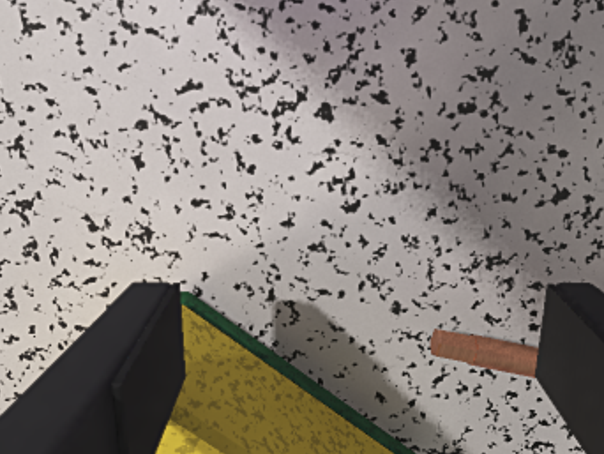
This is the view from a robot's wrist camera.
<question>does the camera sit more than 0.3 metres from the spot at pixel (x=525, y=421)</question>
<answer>no</answer>
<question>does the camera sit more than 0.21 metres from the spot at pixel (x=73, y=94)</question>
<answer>no</answer>
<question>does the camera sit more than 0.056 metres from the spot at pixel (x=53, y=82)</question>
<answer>yes</answer>
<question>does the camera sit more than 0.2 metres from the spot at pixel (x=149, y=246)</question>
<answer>no</answer>
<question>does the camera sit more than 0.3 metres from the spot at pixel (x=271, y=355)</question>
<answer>no</answer>
